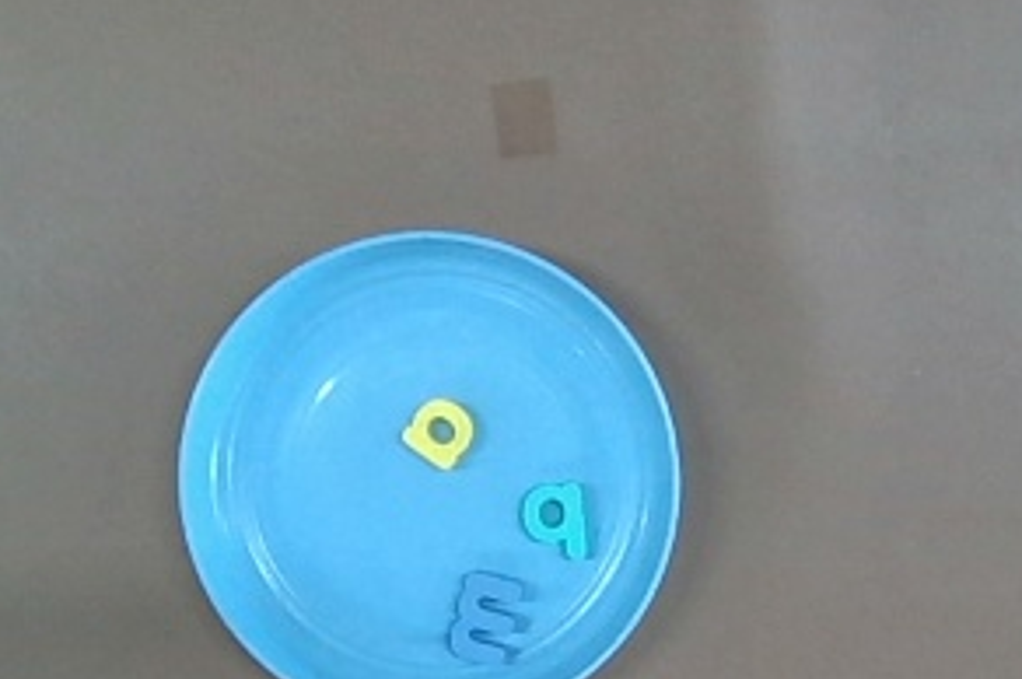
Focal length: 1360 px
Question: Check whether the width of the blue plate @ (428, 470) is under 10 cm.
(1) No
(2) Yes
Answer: 1

